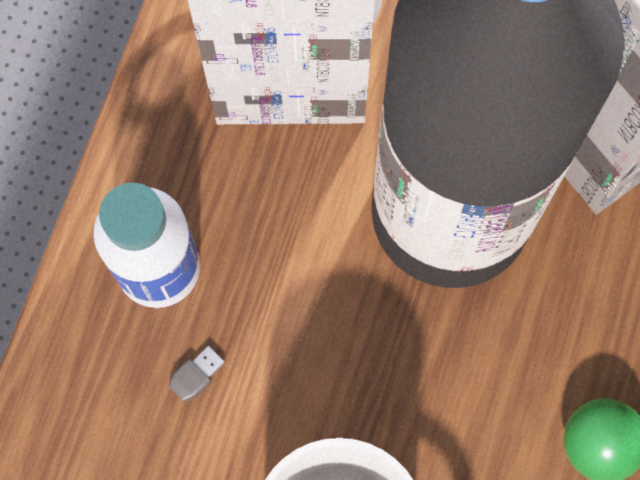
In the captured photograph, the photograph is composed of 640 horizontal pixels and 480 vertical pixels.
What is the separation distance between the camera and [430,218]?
60.4 centimetres

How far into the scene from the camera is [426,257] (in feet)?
2.186

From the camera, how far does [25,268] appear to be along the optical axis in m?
1.539

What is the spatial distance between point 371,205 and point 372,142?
3.6 cm

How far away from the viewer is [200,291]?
716 millimetres

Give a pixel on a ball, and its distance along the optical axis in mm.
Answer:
[604,440], 653 mm

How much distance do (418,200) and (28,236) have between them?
1033 millimetres

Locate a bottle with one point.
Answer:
(147, 245)

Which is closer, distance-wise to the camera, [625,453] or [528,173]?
[528,173]

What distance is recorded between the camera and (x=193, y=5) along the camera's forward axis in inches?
23.25

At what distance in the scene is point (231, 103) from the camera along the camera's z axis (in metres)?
0.708

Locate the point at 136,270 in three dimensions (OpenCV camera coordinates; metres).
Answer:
(-0.089, 0.015, 0.641)

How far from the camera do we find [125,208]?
2.035ft

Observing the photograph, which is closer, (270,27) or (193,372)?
(270,27)

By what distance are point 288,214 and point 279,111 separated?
0.056 metres

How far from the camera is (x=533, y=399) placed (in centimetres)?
70.0

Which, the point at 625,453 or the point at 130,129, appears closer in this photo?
the point at 625,453

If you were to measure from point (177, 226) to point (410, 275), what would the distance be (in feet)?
0.463

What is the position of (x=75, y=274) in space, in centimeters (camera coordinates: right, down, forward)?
(-13.2, 1.9, 71.8)
